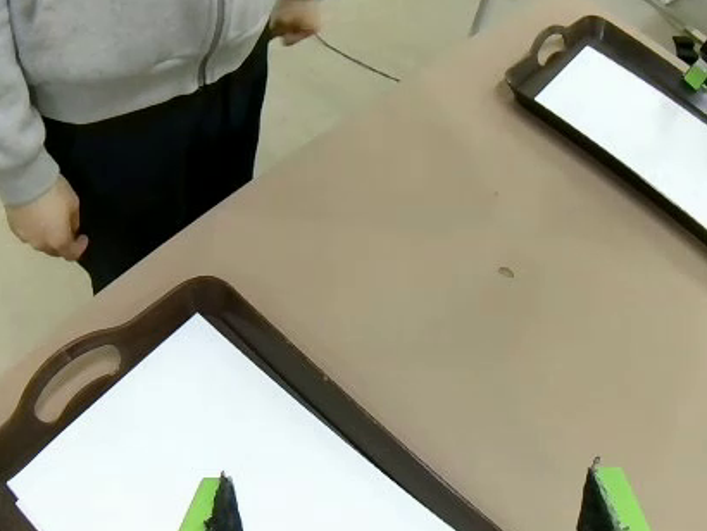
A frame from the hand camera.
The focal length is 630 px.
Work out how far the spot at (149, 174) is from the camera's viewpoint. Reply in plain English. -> Its depth is about 0.692 metres.
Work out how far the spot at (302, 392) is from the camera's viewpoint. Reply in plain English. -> Its depth is about 0.481 metres.
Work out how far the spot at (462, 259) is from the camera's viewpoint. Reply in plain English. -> Its depth is about 0.585 metres.
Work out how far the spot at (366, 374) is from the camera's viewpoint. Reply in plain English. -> Its depth is about 0.504 metres.
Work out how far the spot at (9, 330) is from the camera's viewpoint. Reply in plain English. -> Its depth is about 1.359 metres.
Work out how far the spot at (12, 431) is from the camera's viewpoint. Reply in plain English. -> Its depth is about 0.407 metres.
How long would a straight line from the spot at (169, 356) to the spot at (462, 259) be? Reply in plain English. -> Approximately 0.282 metres.
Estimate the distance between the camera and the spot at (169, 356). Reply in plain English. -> Somewhere near 0.481 metres.
